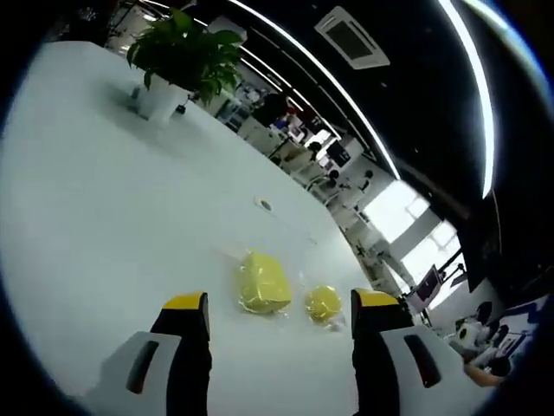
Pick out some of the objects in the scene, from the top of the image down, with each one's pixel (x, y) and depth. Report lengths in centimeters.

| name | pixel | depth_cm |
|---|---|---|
| computer monitor | [336, 152] | 362.1 |
| yellow square block | [264, 286] | 25.6 |
| yellow round object | [323, 302] | 33.8 |

